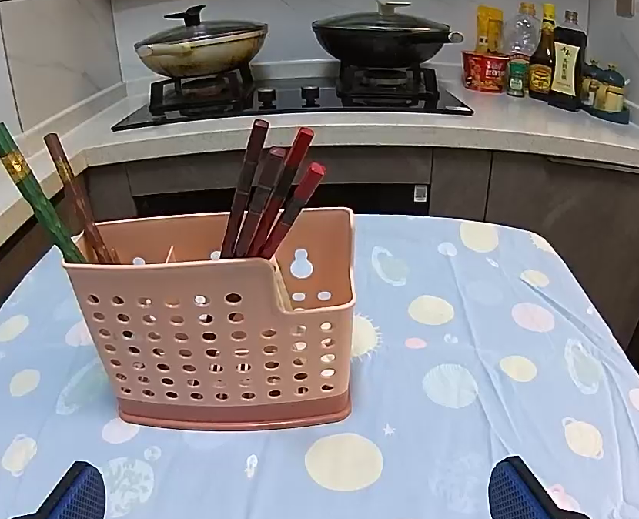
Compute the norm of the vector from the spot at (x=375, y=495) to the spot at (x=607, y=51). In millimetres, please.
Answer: 1413 millimetres.
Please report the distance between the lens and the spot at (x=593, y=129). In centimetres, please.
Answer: 92.7 centimetres.
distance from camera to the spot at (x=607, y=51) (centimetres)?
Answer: 112.6 centimetres.
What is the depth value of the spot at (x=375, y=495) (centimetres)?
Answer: 28.4 centimetres.
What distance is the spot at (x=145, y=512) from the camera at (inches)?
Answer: 10.6 inches.
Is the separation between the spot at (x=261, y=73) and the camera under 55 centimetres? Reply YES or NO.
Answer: NO.
